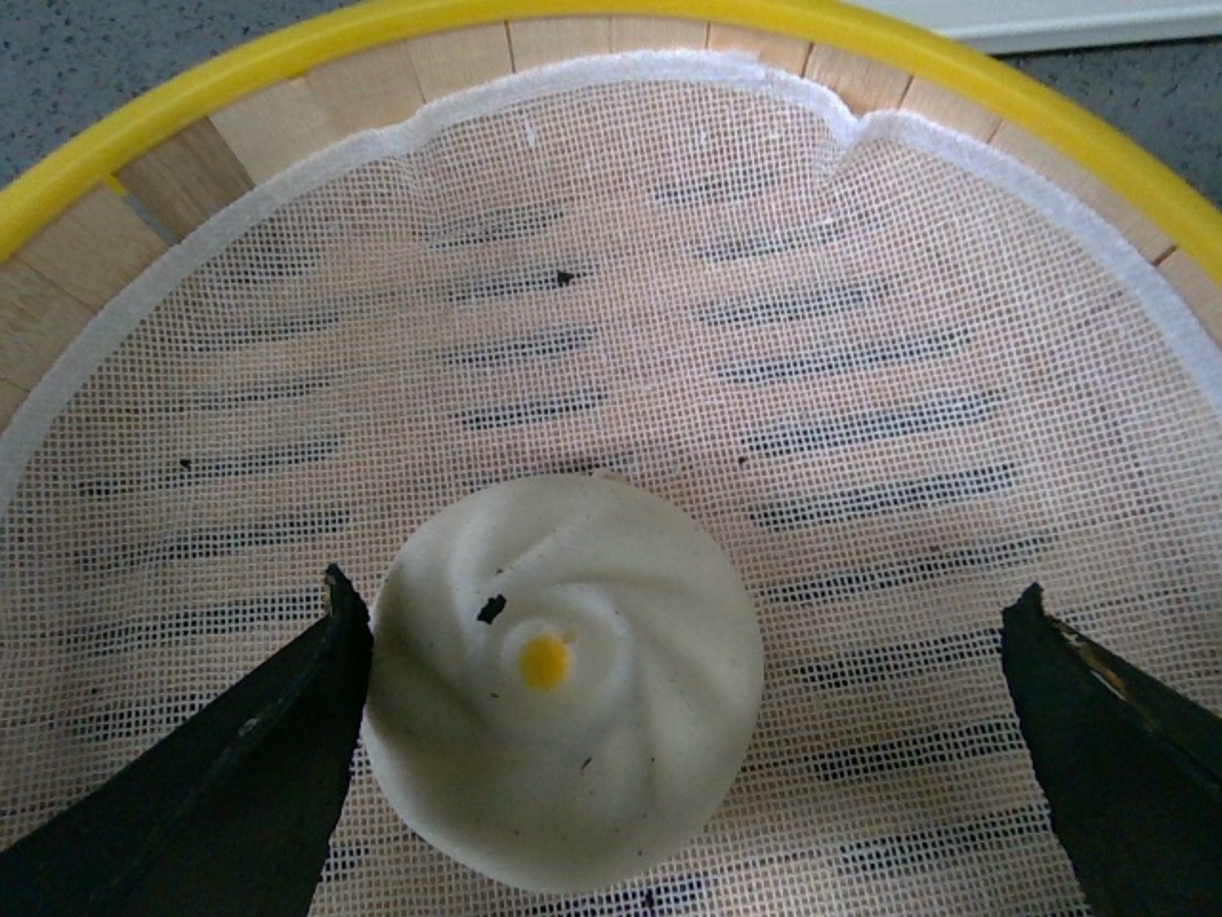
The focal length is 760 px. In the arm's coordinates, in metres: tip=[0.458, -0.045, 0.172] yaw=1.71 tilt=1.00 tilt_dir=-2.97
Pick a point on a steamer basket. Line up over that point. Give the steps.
Steamer basket: pixel (149, 172)
Where the gripper would land: (676, 629)
Offset right in the picture ≈ -0.084 m
Offset up in the picture ≈ 0.070 m
Picture right, in the arm's axes = (cos(yaw), sin(yaw)) = (cos(1.71), sin(1.71)) = (-0.139, 0.990)
Picture up, in the arm's axes = (-sin(yaw), cos(yaw)) = (-0.990, -0.139)
Move = offset right × picture right + offset up × picture up = -0.084 × (-0.139, 0.990) + 0.070 × (-0.990, -0.139) = (-0.058, -0.093) m
Goal = tip + move = (0.458, -0.045) + (-0.058, -0.093) = (0.400, -0.138) m
Length of the move = √((-0.058)² + (-0.093)²) = 0.110 m
Already lined up (within 0.02 m)? 0.110 ≥ 0.02, so no
